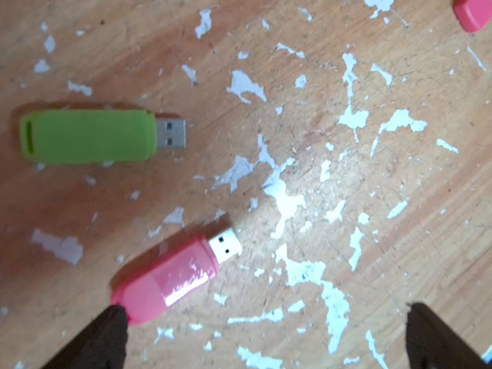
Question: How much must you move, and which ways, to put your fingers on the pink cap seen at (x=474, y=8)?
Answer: right: 111 mm / up: 77 mm / forward: 115 mm

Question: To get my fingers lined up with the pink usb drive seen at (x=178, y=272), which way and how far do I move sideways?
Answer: left: 37 mm

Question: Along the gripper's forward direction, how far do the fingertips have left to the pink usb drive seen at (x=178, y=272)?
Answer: 29 mm

